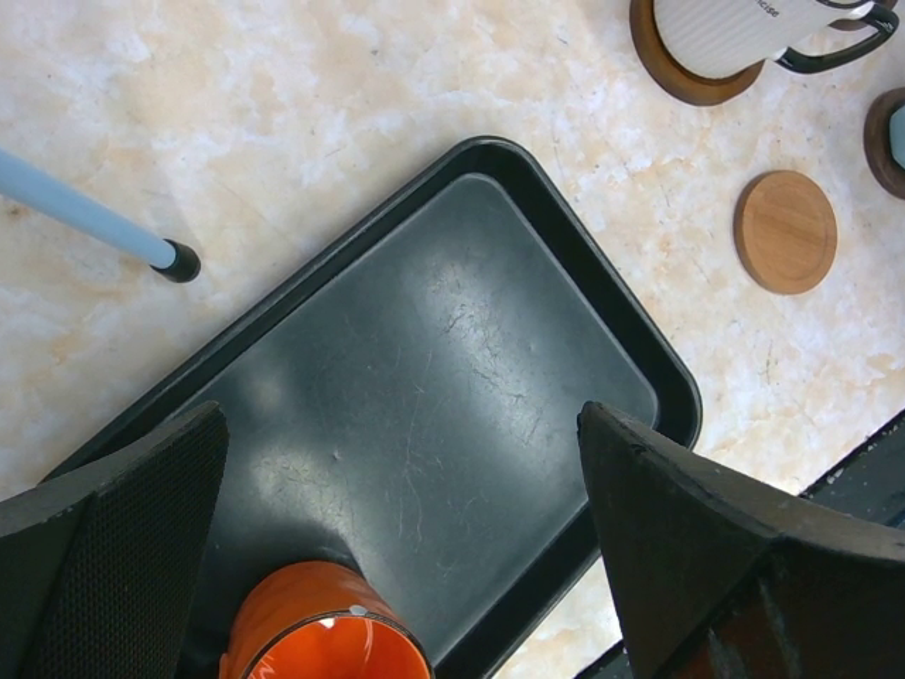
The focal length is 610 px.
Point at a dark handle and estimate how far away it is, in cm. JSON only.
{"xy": [822, 64], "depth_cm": 39.0}
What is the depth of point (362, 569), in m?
0.34
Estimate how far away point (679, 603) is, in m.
0.09
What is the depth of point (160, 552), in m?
0.11
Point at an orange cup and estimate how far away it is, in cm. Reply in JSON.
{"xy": [352, 633], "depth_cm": 33.4}
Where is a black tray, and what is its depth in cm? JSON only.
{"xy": [402, 378], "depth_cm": 35.6}
